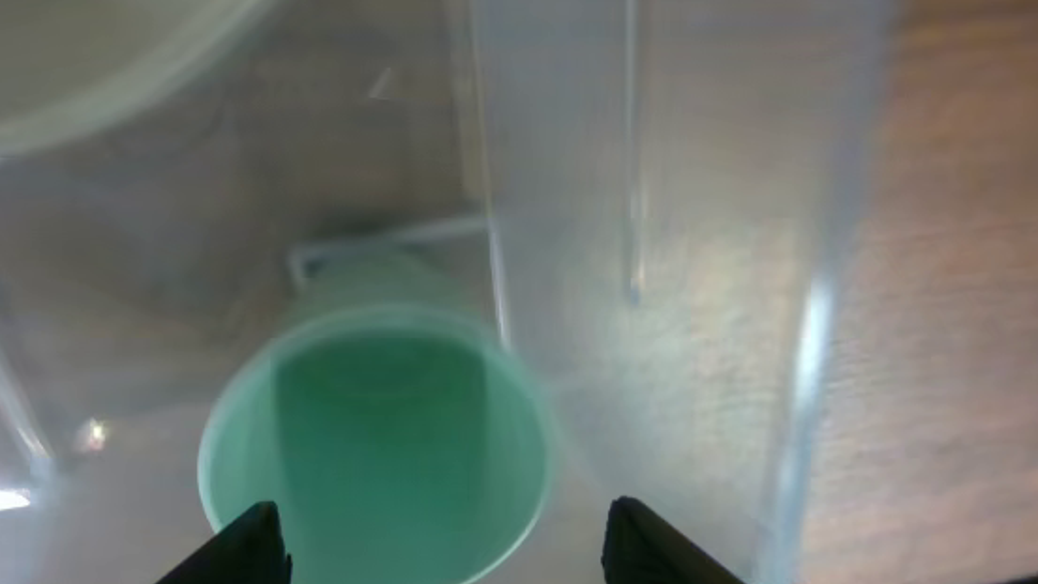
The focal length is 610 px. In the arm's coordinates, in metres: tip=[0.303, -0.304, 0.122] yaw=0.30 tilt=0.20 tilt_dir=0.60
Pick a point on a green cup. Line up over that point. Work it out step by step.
Green cup: pixel (381, 344)
Going straight down, the gripper lands at: (381, 273)
Gap right in the picture ≈ -0.001 m
Gap up in the picture ≈ -0.023 m
Picture right, in the arm's axes = (cos(yaw), sin(yaw)) = (cos(0.30), sin(0.30)) = (0.955, 0.296)
Picture up, in the arm's axes = (-sin(yaw), cos(yaw)) = (-0.296, 0.955)
Move = gap right × picture right + gap up × picture up = -0.001 × (0.955, 0.296) + (-0.023) × (-0.296, 0.955) = (0.006, -0.022) m
New position = tip + move = (0.303, -0.304) + (0.006, -0.022) = (0.309, -0.326) m
Length of the move = √(0.006² + (-0.022)²) = 0.023 m
Lined up already (within 0.02 m)? 0.023 ≥ 0.02, so no
